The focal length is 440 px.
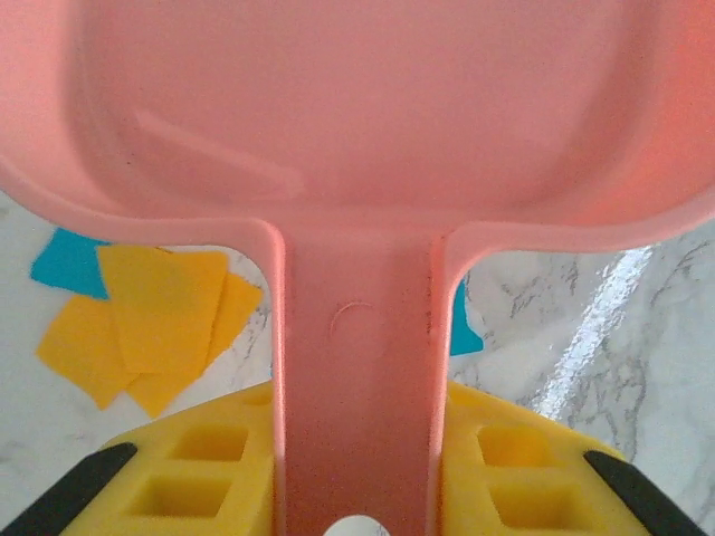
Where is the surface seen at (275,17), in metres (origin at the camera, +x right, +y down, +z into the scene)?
(-0.017, -0.054, 0.093)

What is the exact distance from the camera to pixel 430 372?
61 mm

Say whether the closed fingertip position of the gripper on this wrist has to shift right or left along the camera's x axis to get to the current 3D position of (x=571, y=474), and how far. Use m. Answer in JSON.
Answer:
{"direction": "right", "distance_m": 0.027}

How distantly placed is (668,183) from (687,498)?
15.4 centimetres

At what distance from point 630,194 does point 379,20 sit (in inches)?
2.45

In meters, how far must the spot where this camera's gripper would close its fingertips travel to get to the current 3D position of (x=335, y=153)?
0.06

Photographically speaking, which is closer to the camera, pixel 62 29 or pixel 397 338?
pixel 397 338

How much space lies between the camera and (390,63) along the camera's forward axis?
3.69 inches

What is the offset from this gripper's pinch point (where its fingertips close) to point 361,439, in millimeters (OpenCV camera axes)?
(0, -5, -33)

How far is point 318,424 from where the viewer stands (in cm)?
6.2

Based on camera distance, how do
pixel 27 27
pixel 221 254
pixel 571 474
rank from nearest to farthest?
pixel 571 474 → pixel 27 27 → pixel 221 254

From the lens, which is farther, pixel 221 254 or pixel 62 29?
pixel 221 254

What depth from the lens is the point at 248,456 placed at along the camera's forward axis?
61 millimetres

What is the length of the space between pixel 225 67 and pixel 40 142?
0.127 feet

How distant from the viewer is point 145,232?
62mm

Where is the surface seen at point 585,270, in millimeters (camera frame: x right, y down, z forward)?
(86, 2, 163)

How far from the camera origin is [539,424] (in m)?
0.07

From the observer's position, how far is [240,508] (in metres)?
0.05

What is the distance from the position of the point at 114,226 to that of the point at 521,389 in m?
0.15

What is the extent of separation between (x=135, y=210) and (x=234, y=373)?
107mm

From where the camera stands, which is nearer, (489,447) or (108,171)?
(489,447)

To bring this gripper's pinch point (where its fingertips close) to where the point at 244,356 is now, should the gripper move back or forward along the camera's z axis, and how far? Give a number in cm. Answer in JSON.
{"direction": "forward", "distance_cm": 7.9}

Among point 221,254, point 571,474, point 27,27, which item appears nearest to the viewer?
point 571,474

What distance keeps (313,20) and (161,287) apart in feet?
0.40

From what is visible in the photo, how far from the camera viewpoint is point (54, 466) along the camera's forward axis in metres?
0.18

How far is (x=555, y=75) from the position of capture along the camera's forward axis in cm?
9.5

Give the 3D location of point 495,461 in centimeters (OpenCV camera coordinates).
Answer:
(2.1, 3.0, 6.6)
